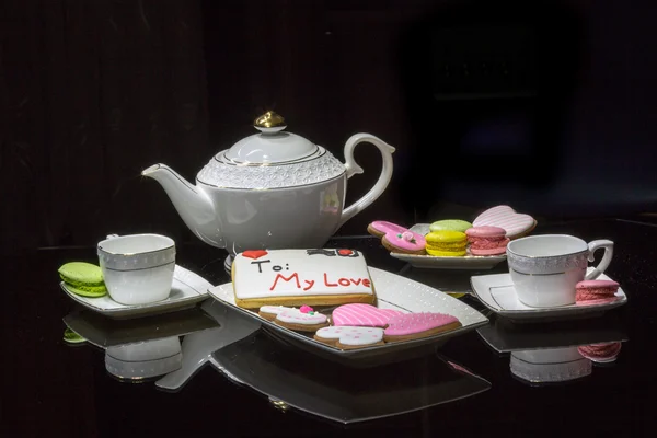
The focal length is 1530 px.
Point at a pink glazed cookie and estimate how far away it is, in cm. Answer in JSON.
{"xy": [418, 325], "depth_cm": 139.8}
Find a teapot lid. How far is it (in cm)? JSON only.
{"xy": [271, 145], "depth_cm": 165.4}
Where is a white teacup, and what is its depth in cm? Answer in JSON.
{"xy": [553, 267], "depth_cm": 147.9}
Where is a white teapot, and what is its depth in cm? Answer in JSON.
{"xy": [271, 191], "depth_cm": 161.4}
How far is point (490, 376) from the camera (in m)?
1.377
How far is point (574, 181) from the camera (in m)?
1.910
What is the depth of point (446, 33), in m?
1.835
